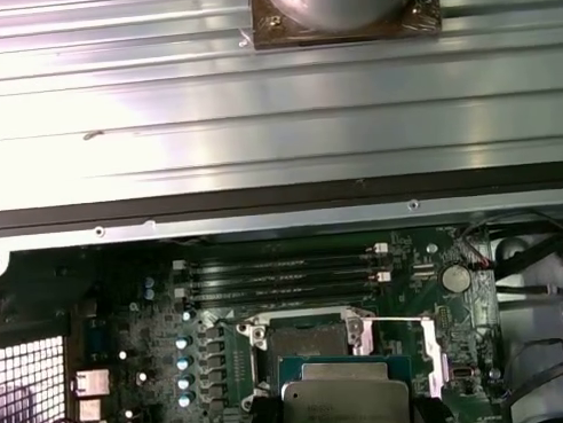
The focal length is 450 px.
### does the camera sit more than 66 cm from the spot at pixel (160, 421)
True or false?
False.

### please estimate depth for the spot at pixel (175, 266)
33.2 cm.

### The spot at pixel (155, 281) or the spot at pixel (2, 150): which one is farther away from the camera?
The spot at pixel (2, 150).

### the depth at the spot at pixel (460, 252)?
33.0 cm.

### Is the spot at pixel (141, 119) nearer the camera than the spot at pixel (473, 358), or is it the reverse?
The spot at pixel (473, 358).

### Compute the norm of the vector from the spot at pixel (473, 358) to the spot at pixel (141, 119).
32.8 cm.

